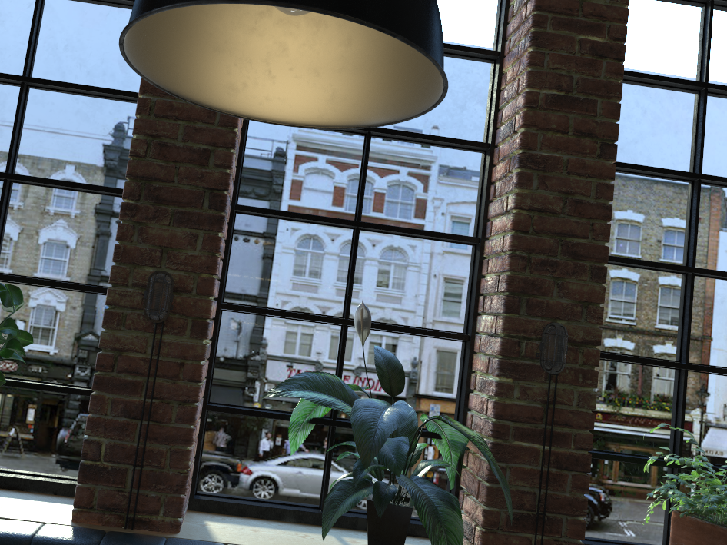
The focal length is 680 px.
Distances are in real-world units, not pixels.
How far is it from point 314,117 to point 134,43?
0.39 m

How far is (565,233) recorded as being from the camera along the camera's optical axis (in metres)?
2.21

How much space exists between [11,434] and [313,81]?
1625mm

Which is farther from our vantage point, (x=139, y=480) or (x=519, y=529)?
(x=519, y=529)

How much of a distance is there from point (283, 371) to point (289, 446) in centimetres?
25

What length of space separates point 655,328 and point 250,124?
162 cm

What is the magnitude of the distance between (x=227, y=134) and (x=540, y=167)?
0.99 m

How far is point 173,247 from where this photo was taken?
6.57ft

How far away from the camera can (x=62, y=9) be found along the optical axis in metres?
2.27

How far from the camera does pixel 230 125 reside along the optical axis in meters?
2.05

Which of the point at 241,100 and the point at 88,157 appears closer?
the point at 241,100

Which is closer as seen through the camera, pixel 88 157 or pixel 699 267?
pixel 88 157

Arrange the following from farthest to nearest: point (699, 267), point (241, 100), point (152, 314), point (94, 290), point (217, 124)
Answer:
point (699, 267) → point (94, 290) → point (217, 124) → point (152, 314) → point (241, 100)

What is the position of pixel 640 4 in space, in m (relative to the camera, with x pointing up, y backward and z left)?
(1.00, -2.63, -1.03)

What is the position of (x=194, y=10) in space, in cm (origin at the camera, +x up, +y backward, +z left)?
(48, -121, 31)

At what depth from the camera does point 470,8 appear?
2.52m

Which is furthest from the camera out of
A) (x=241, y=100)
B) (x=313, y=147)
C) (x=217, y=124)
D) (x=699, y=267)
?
(x=699, y=267)

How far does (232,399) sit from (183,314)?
43 cm

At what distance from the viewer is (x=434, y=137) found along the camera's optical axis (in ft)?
7.96

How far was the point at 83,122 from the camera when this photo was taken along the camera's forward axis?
7.40 ft

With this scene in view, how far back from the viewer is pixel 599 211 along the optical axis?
2.23 metres

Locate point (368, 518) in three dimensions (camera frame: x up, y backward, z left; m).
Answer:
(-0.72, -2.01, -0.01)

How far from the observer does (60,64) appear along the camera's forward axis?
2.26 metres
